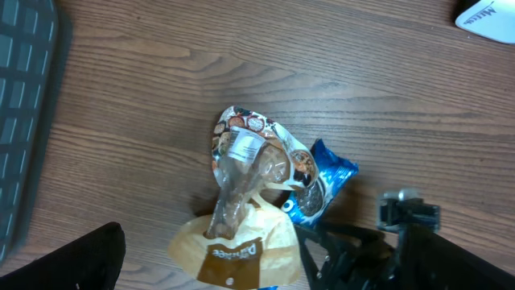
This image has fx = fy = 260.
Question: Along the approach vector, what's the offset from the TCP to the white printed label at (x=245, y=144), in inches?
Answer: Around 7.4 in.

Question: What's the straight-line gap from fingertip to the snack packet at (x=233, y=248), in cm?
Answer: Around 20.9 cm.

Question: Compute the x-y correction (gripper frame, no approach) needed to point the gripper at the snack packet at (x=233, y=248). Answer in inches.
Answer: 1.1 in to the left and 6.1 in down.

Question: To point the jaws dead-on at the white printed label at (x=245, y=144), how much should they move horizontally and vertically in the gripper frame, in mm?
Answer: 14 mm to the left and 53 mm down.

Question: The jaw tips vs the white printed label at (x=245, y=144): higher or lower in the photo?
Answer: Lower.

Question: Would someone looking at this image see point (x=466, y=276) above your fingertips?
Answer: No.

